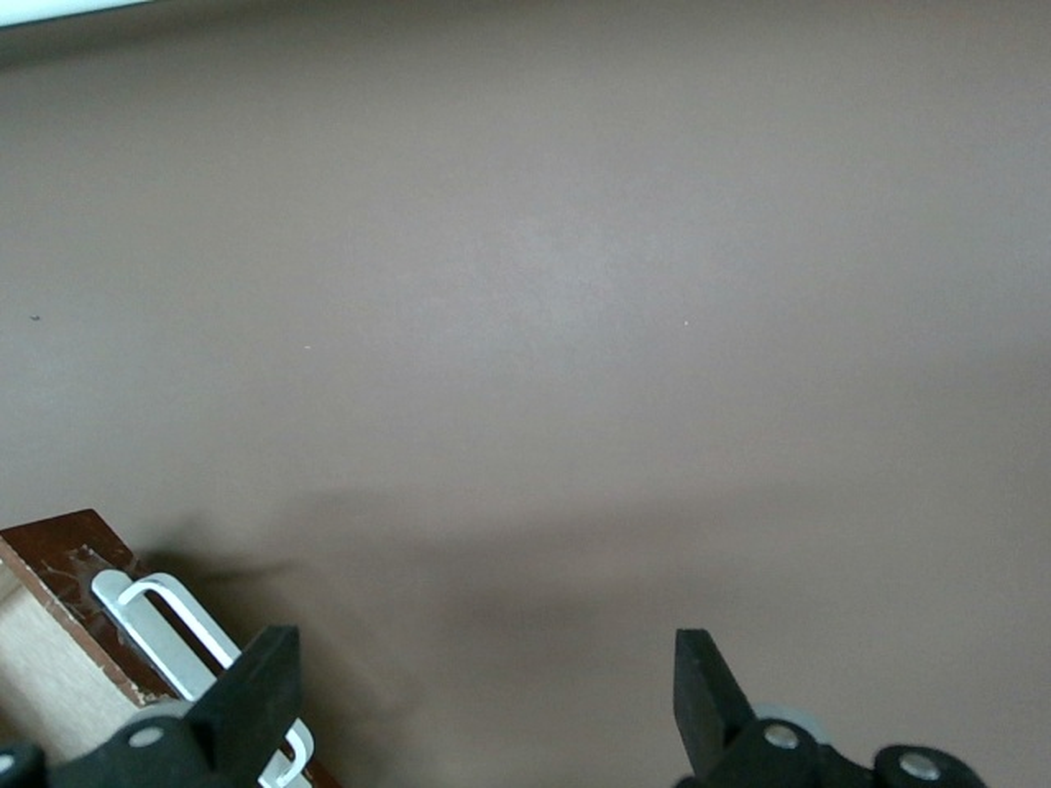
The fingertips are 37.2cm off the table.
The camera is 53.0cm above the table.
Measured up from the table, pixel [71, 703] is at 13.4cm.
